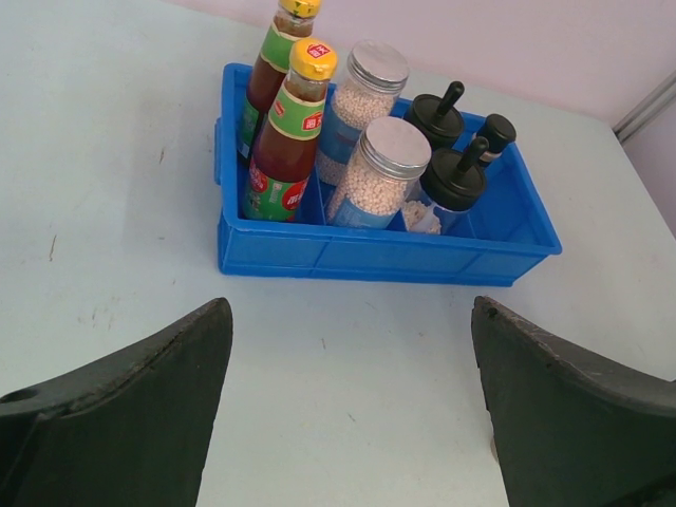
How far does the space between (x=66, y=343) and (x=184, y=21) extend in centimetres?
43.9

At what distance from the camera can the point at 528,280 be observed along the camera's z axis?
0.549 meters

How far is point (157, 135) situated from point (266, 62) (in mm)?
160

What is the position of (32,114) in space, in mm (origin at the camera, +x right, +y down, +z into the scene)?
(-291, -132, 441)

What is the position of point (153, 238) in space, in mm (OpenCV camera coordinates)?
(-165, -14, 415)

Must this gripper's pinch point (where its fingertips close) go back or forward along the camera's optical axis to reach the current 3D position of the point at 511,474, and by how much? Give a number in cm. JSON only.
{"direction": "back", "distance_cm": 3.8}

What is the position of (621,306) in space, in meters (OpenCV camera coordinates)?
(0.376, 0.071, 0.582)

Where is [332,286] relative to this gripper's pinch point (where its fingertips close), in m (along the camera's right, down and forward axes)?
(-0.010, 0.015, 0.301)

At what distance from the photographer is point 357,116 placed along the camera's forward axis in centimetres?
43.2

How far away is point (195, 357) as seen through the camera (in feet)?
0.378

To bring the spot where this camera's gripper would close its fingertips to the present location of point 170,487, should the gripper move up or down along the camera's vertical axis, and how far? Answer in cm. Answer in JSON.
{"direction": "down", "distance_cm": 3.3}

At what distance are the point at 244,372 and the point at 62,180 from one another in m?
0.239

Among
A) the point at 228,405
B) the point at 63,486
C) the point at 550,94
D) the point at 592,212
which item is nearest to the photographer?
the point at 63,486

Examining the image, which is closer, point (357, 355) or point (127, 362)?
point (127, 362)

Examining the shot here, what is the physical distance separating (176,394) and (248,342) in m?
0.295

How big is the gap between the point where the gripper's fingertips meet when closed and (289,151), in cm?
23.7

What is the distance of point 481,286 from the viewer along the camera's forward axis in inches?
20.32

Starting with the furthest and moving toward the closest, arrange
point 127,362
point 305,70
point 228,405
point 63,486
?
point 228,405, point 305,70, point 127,362, point 63,486

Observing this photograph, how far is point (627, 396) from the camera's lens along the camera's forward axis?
0.221ft

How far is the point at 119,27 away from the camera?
1.781 ft

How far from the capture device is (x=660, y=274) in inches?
25.67

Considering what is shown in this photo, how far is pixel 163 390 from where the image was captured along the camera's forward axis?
9.7 centimetres

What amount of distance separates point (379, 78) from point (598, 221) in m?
0.461

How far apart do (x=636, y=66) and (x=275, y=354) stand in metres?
0.793

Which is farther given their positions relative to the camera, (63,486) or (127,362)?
(127,362)

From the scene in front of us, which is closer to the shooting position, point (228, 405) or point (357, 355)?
point (228, 405)

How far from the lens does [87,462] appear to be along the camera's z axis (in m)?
0.069
